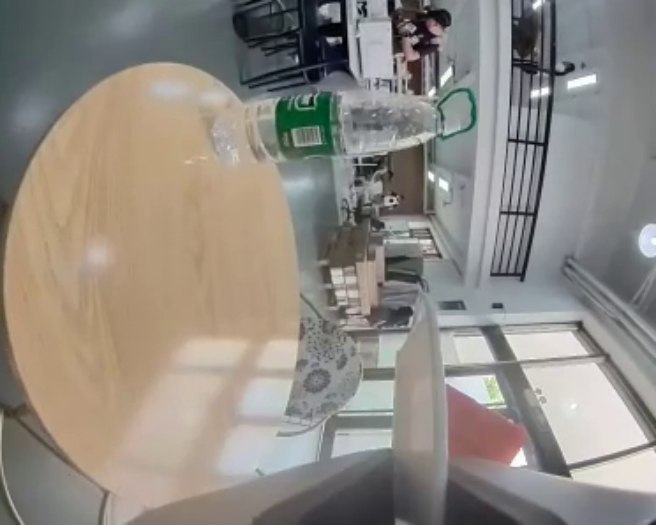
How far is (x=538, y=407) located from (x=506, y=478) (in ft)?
11.402

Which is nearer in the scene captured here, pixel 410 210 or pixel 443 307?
pixel 443 307

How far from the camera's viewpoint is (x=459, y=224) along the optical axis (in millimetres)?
5005

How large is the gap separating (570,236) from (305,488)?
5.779 metres

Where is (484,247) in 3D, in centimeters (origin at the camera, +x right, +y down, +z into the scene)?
(265.5, -35.6, 413.0)

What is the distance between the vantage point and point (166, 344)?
0.840ft

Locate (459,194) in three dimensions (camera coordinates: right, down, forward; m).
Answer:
(2.514, -1.449, 4.894)

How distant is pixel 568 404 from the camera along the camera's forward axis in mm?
2043

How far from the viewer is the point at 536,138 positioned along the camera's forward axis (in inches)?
135.60

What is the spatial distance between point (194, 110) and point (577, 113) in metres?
5.452

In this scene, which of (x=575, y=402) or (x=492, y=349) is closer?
(x=575, y=402)

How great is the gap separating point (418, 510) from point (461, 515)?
18 millimetres

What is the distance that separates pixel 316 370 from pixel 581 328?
4.781m

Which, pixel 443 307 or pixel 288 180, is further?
pixel 443 307

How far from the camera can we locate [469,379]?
9.260 feet

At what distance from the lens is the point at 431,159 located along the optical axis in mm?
6355

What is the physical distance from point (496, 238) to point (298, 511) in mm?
5091

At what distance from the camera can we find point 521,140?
139.94 inches

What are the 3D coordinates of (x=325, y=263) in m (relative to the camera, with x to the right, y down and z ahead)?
(-0.034, 0.009, 3.276)

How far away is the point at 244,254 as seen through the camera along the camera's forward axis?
430 mm

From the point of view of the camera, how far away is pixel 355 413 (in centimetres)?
285.8

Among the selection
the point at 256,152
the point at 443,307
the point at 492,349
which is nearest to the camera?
the point at 256,152

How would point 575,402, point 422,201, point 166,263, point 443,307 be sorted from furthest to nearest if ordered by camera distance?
point 422,201
point 443,307
point 575,402
point 166,263
